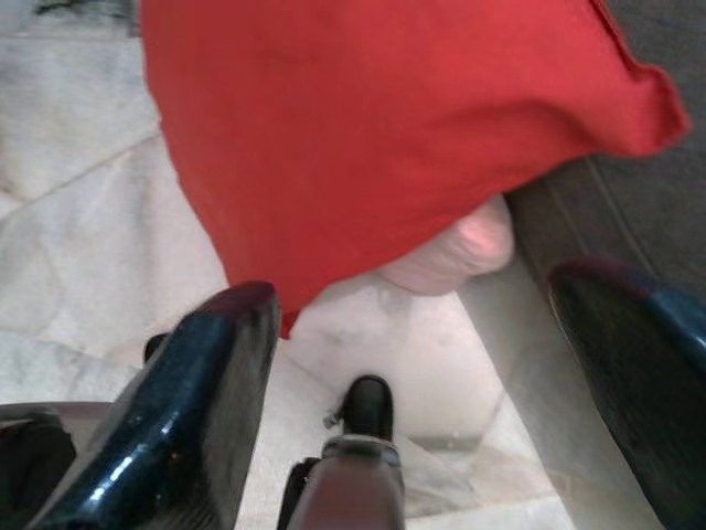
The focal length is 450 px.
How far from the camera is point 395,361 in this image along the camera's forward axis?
0.639 m

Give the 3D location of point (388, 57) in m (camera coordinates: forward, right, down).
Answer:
(0.213, 0.018, -0.097)

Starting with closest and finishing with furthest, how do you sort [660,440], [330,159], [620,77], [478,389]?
[660,440], [620,77], [330,159], [478,389]

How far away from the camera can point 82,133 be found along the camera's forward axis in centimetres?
71.4

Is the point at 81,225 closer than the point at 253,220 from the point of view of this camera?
No

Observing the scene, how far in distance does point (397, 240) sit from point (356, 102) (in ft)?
0.296

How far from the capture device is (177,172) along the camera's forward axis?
2.169 ft

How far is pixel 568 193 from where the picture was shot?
0.273m

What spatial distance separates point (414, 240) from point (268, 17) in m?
0.157

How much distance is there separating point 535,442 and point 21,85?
3.229ft

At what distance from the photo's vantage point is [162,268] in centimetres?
68.0

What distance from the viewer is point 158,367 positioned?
0.205ft

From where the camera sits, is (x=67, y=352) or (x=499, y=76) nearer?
(x=499, y=76)

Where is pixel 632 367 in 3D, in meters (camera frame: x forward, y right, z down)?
(0.075, 0.048, 0.018)

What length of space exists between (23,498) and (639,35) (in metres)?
0.452

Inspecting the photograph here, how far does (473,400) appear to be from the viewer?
0.628 meters

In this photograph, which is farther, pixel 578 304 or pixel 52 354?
pixel 52 354

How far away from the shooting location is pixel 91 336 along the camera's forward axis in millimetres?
686

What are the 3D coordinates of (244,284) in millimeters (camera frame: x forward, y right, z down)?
(94, -23, 5)

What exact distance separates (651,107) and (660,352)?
0.178 m

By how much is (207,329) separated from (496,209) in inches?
11.87

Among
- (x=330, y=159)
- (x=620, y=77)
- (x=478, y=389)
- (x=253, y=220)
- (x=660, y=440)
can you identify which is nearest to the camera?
(x=660, y=440)

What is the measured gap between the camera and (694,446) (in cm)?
6.4
